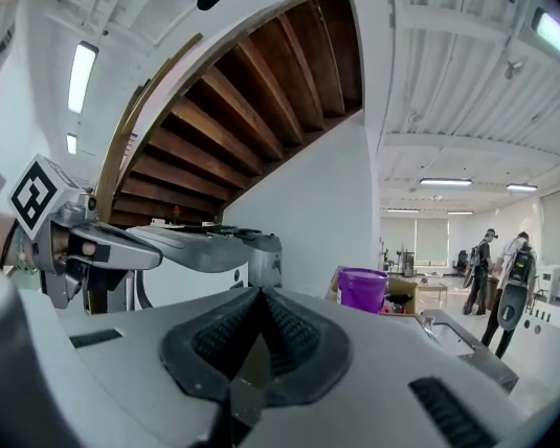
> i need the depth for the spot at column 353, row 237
143.5 centimeters
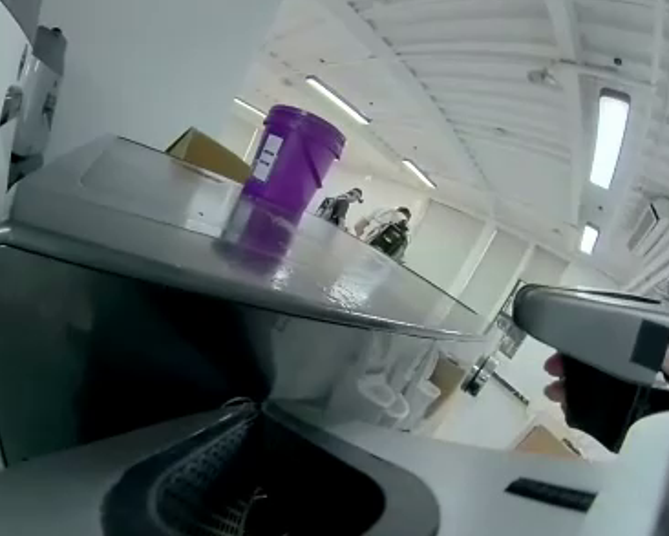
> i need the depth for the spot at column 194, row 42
96.4 centimeters
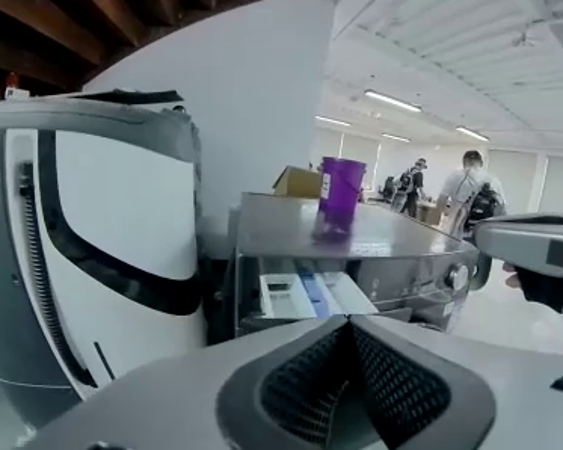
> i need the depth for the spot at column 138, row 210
44.3 centimeters
